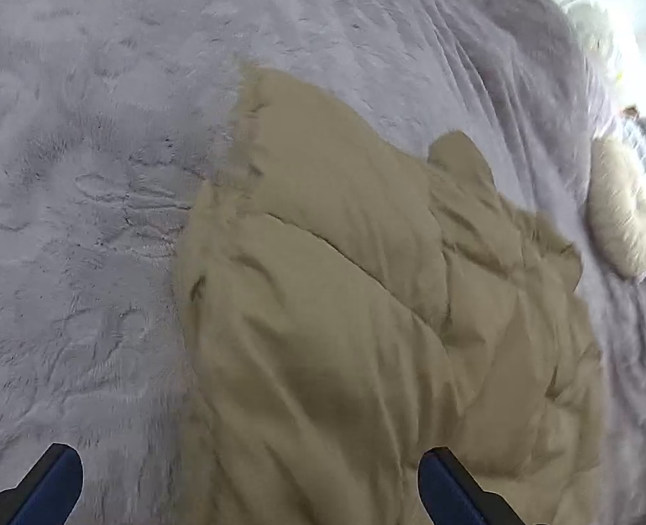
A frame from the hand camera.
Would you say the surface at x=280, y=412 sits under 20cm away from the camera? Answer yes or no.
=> yes
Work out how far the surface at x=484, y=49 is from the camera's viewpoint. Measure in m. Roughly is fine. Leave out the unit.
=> 0.59
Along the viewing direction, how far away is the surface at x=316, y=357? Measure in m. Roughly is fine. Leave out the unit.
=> 0.13
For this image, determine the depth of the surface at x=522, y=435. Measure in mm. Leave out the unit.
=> 217
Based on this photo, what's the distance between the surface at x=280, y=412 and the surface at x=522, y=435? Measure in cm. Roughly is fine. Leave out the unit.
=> 18
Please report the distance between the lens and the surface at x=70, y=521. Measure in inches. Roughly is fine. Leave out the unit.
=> 4
